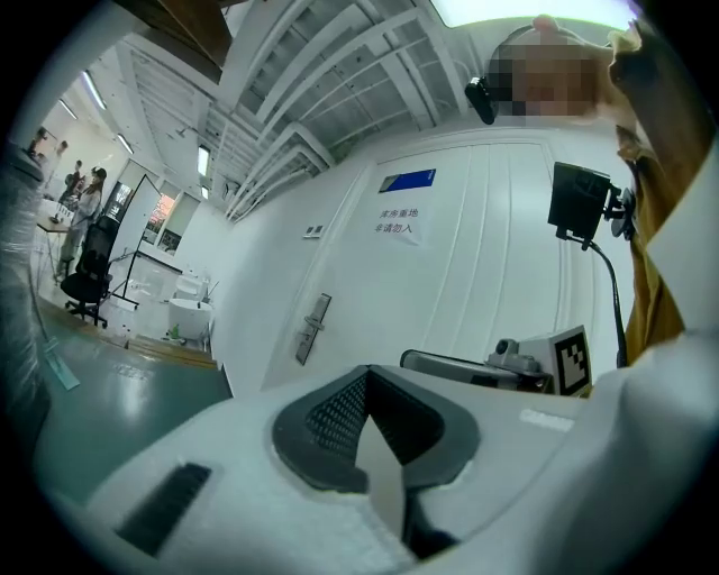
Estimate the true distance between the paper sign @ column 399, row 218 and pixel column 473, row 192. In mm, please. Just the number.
313

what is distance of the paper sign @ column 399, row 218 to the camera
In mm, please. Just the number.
687

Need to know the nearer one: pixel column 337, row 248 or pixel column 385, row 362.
pixel column 385, row 362

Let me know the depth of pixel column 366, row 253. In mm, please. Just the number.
720

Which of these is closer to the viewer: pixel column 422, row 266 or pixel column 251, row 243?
pixel column 422, row 266

